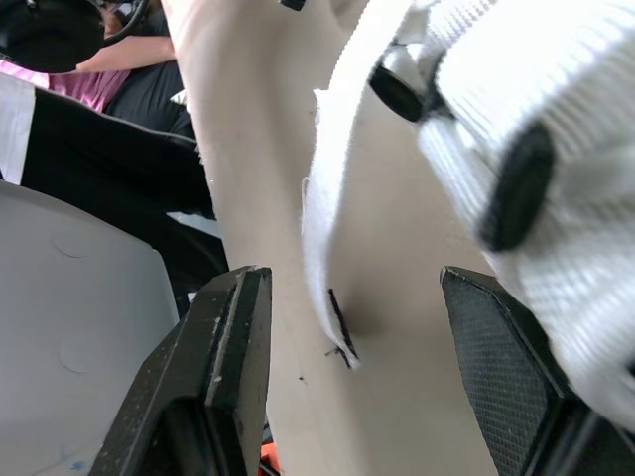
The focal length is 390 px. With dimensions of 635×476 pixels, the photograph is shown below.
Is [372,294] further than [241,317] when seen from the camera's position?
Yes

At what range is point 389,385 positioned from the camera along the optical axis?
0.103 metres

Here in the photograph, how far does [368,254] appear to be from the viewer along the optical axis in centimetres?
11.7

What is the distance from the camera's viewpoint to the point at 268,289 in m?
0.097

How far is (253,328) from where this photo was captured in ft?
0.230

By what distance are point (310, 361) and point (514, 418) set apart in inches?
2.84

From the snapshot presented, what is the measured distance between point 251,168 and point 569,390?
6.02 inches

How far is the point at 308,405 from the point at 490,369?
69mm

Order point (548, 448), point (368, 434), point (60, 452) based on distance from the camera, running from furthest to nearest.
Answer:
point (60, 452), point (368, 434), point (548, 448)

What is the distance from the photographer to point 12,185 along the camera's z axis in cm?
20.7

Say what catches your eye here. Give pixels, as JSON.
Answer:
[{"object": "loose strap", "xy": [331, 198]}]

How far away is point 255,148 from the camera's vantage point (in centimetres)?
18.0

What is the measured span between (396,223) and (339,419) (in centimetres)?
6.1

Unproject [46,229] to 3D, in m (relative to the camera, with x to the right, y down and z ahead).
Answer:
(-0.143, -0.005, 0.200)

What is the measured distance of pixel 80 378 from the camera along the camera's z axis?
6.87 inches

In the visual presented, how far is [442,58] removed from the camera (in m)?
0.061

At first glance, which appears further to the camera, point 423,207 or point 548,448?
point 423,207

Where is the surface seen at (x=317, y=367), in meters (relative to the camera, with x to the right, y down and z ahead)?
(-0.001, 0.041, 0.125)
